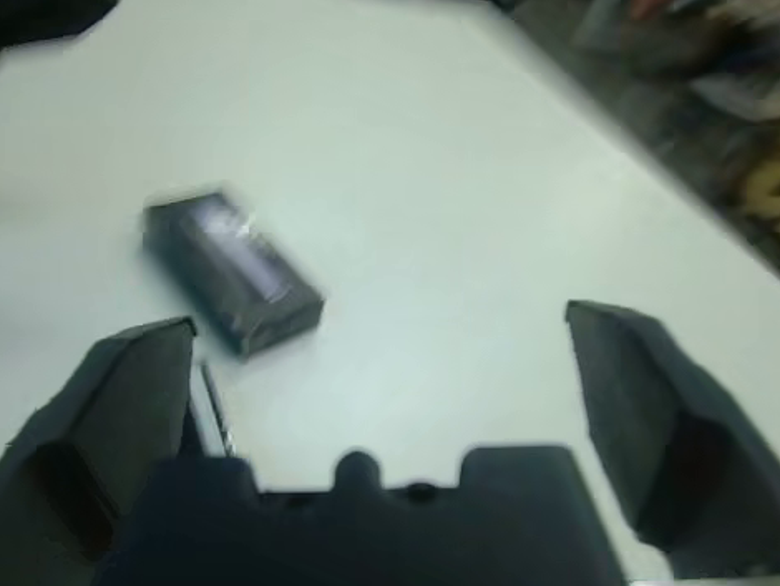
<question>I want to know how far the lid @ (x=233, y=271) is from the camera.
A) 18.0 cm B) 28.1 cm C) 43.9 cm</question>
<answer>B</answer>
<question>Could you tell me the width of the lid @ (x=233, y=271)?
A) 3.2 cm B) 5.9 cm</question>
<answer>B</answer>
